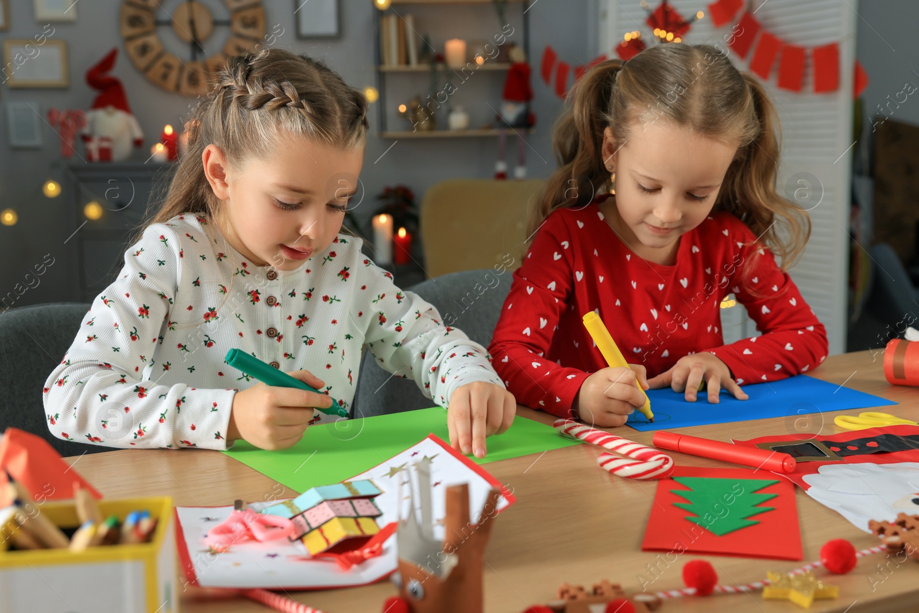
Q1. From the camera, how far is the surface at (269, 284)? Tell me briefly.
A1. Roughly 1.44 m from the viewpoint.

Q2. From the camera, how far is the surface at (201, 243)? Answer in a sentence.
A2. The surface at (201, 243) sits about 1.40 m away.

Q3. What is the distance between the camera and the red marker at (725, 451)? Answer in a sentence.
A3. I'd say 1.14 m.

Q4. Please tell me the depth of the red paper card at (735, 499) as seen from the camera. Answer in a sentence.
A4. It's about 1.04 m away.

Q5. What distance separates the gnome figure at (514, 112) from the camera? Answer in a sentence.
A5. That's 4.17 m.

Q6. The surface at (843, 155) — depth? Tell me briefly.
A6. Around 3.24 m.

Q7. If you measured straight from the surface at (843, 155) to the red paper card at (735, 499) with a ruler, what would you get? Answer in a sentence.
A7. It's about 2.40 m.

